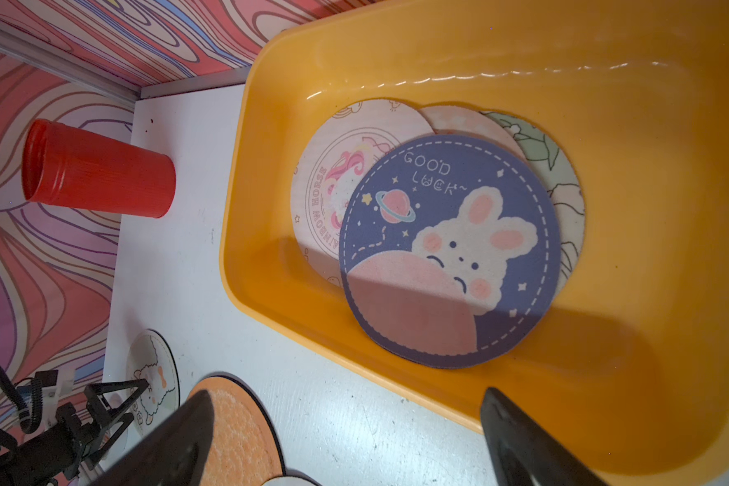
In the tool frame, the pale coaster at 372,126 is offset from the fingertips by 0.02 metres right, 0.06 metres up and 0.24 metres forward.
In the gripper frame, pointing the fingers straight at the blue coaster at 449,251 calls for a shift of 0.08 metres right and 0.02 metres down.
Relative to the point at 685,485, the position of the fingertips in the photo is higher.
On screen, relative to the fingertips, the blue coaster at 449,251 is higher.
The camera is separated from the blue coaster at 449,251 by 0.24 metres.
